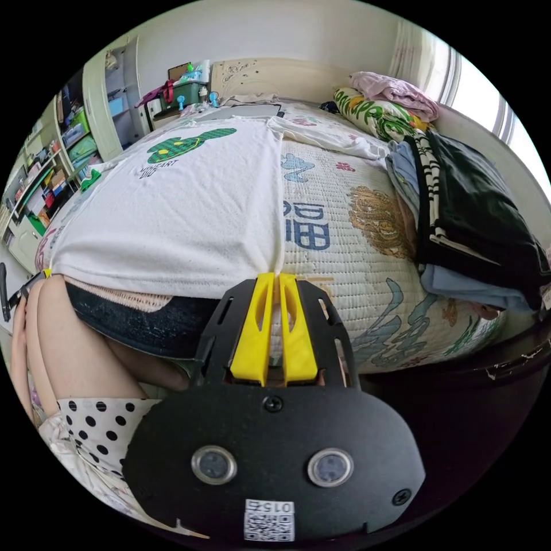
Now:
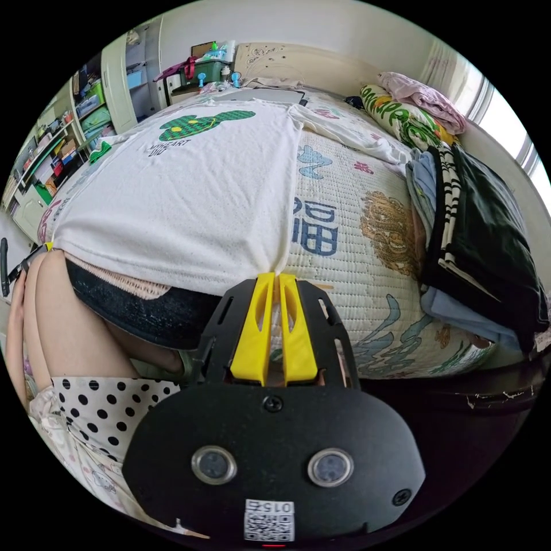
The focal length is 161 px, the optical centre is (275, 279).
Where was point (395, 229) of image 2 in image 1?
[383, 218]
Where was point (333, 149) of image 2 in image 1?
[314, 154]
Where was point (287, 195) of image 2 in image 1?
[276, 199]
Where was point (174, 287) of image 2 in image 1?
[175, 297]
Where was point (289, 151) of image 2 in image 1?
[273, 160]
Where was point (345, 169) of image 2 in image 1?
[328, 170]
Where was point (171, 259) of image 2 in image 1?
[170, 269]
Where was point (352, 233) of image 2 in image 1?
[343, 226]
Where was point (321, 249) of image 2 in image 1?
[315, 245]
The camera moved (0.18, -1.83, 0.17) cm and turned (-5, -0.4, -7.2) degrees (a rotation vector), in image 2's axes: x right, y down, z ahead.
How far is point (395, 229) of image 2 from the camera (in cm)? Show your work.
Same point in image 1: (383, 218)
Lens distortion: too large to triangulate
Depth by eye ≈ 23.1 cm
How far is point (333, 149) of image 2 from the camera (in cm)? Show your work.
Same point in image 1: (314, 154)
Lens distortion: too large to triangulate
Depth by eye ≈ 31.4 cm
